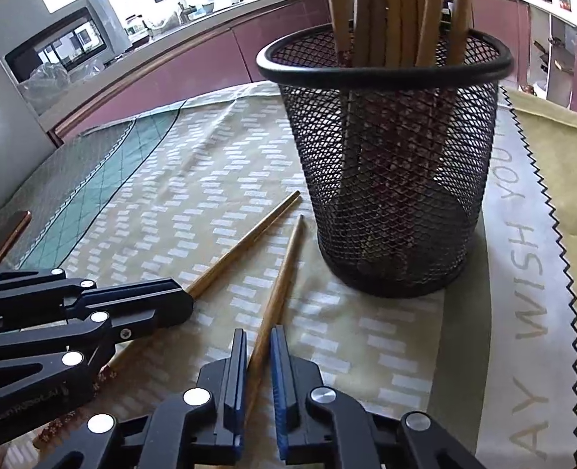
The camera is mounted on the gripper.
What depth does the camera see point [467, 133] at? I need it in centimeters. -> 7.4 centimeters
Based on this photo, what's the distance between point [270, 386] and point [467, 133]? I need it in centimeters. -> 11.4 centimeters
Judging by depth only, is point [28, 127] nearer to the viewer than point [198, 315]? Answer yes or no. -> no
